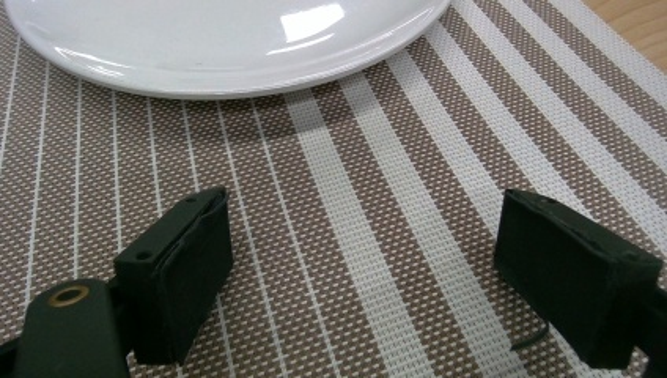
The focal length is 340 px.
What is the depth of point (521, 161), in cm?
11.8
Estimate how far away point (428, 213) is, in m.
0.109
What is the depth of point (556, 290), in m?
0.070
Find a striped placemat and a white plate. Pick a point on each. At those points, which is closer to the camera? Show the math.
Striped placemat: pixel (367, 164), depth: about 11.8 cm
White plate: pixel (180, 49), depth: about 14.0 cm
Depths: 11.8 < 14.0
Closer: striped placemat
